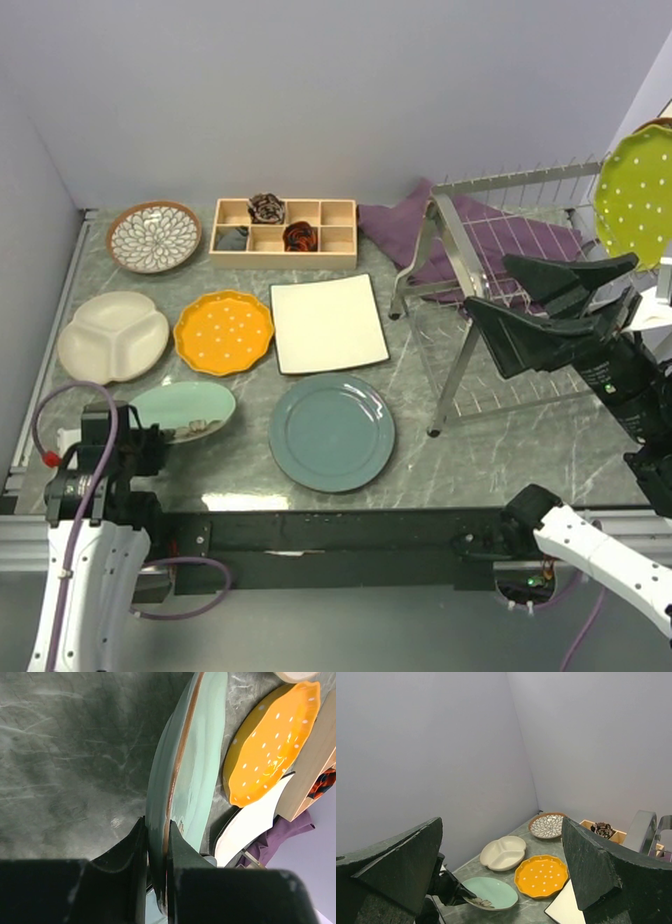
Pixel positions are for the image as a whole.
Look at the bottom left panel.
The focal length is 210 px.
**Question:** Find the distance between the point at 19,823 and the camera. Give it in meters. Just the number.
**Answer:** 0.157

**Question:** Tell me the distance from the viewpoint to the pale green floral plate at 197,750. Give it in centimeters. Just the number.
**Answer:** 19.2

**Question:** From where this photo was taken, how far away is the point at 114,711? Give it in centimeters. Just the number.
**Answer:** 15.3

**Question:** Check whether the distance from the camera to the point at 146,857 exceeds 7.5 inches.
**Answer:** No.

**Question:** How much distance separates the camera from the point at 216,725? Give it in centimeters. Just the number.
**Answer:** 19.9

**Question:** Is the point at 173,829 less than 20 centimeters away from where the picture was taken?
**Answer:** Yes.

